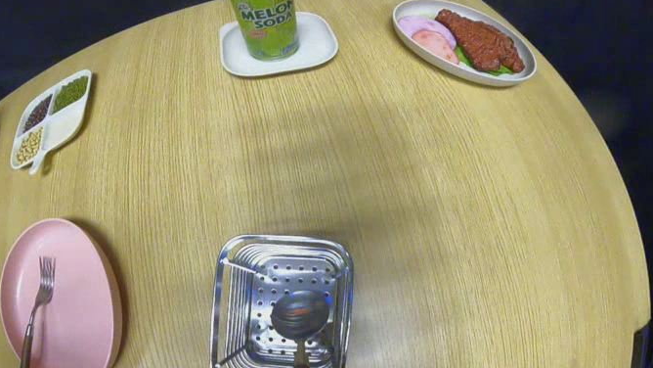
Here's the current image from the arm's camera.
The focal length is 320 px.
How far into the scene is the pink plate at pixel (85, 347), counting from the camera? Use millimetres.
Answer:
About 217 mm.
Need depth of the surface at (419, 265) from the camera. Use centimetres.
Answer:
26.1 cm, roughly.
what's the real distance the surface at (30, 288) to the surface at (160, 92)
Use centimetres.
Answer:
I get 32.1 cm.
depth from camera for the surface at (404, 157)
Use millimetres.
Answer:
Somewhere near 302 mm.
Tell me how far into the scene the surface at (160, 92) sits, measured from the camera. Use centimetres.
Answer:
Its depth is about 35.3 cm.
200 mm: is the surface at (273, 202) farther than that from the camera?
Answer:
yes
